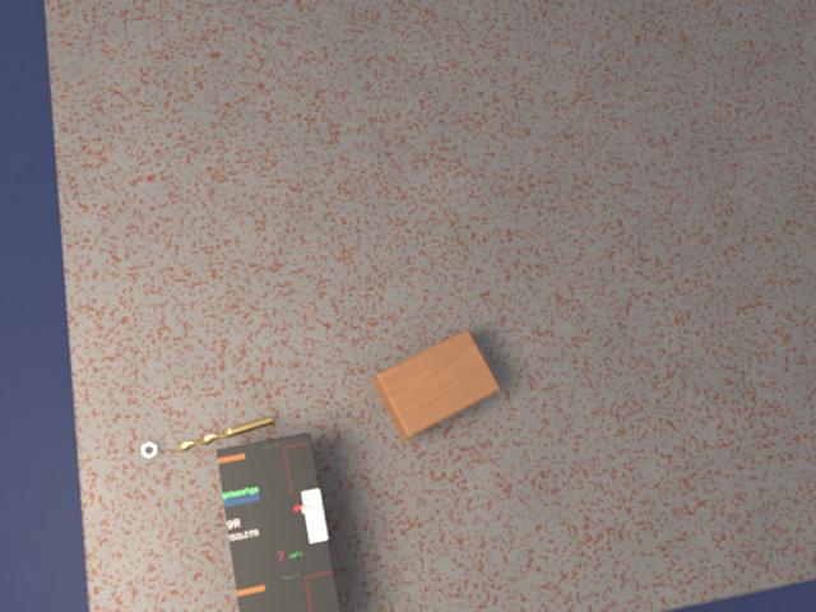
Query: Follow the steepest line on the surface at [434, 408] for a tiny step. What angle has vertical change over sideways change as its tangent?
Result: ~0°
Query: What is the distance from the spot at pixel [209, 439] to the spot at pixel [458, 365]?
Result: ~7 inches
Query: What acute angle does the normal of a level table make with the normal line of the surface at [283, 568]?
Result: ~0°
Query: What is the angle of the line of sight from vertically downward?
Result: ~18°
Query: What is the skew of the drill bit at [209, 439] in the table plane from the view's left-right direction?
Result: ~19°
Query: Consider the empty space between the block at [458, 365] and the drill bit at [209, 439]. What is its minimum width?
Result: ~3 inches
